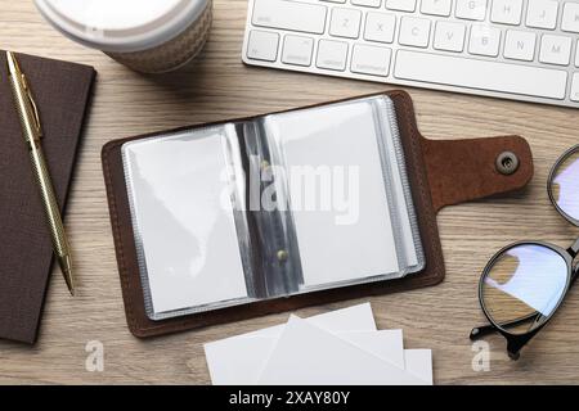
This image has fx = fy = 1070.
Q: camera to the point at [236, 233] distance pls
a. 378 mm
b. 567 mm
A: b
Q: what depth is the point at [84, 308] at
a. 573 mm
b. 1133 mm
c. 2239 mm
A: a
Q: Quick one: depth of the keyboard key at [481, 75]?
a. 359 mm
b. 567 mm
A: b
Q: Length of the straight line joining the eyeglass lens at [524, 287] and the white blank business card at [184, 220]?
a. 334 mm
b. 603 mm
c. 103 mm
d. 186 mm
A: d
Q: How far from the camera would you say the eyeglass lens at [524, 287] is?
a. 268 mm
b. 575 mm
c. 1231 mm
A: b
